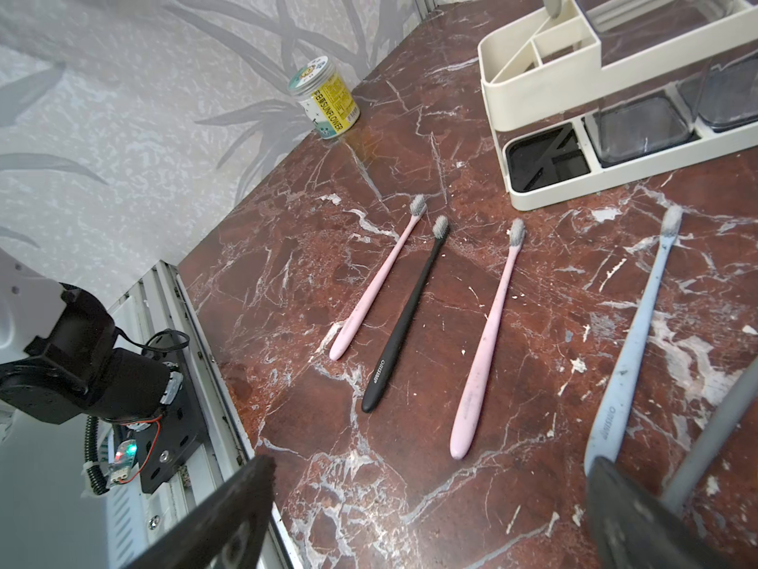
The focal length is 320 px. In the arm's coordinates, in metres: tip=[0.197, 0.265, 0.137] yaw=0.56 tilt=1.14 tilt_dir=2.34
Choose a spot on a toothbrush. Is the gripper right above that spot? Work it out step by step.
Toothbrush: at (473, 392)
Spot straight below the gripper: (517, 504)
Error right in the image ≈ -0.019 m
Error up in the image ≈ 0.062 m
Image right, in the arm's axes = (cos(yaw), sin(yaw)) = (cos(0.56), sin(0.56)) = (0.847, 0.531)
Image up, in the arm's axes = (-sin(yaw), cos(yaw)) = (-0.531, 0.847)
Move = error right × image right + error up × image up = -0.019 × (0.847, 0.531) + 0.062 × (-0.531, 0.847) = (-0.049, 0.042) m
Goal = tip + move = (0.197, 0.265) + (-0.049, 0.042) = (0.148, 0.307) m
Length of the move = √((-0.049)² + 0.042²) = 0.065 m
Lined up (within 0.02 m)? 0.065 ≥ 0.02, so no
